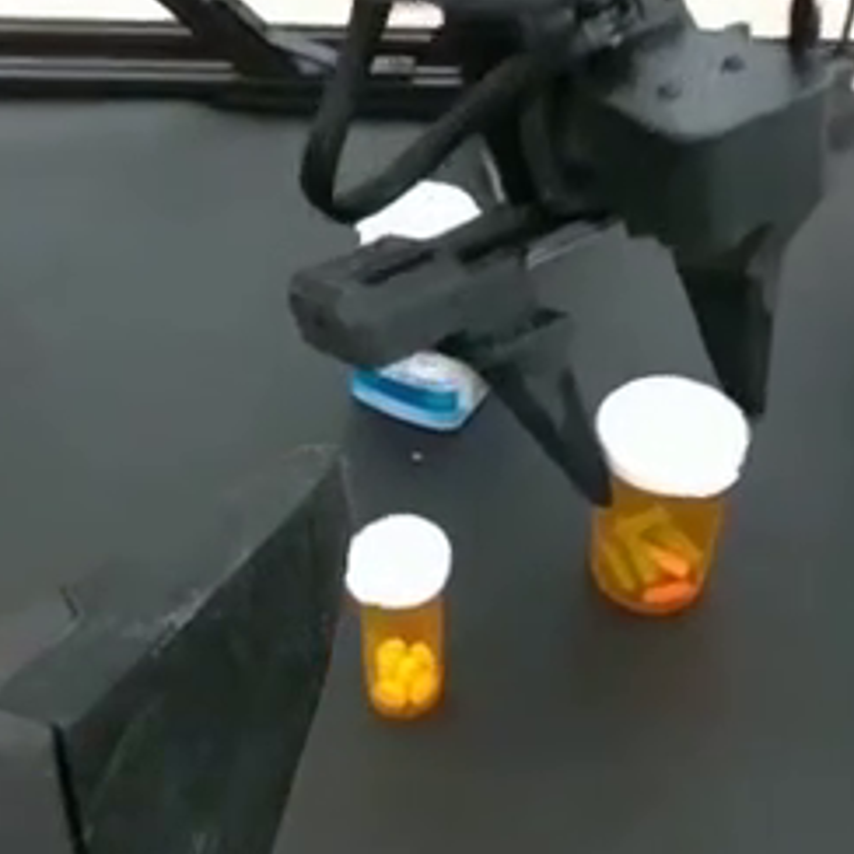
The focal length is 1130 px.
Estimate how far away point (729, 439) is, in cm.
34.1
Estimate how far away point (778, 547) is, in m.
0.40
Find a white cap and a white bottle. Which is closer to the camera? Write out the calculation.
White cap: at (670, 421), depth ≈ 34.5 cm
White bottle: at (428, 390), depth ≈ 41.5 cm
Depths: 34.5 < 41.5
Closer to the camera: white cap
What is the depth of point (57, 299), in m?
0.47
